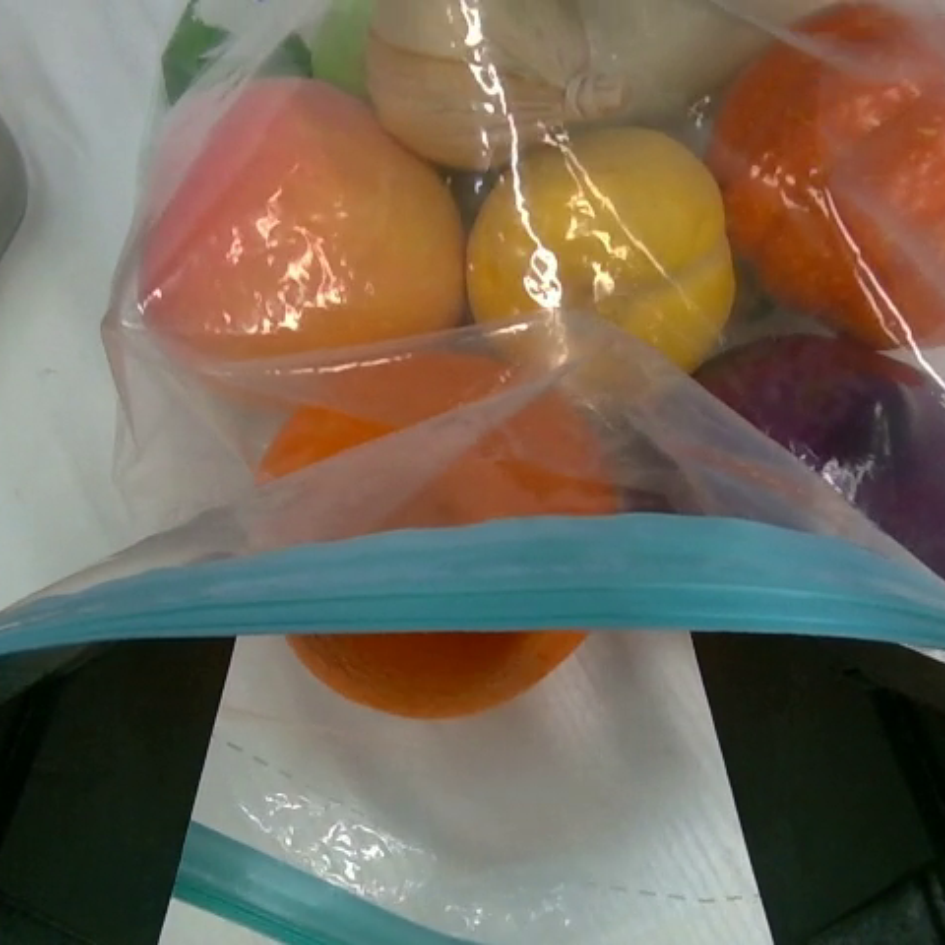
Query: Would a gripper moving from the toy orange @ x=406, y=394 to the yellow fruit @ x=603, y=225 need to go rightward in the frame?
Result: yes
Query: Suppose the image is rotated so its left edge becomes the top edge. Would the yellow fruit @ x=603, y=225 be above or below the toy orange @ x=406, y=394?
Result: below
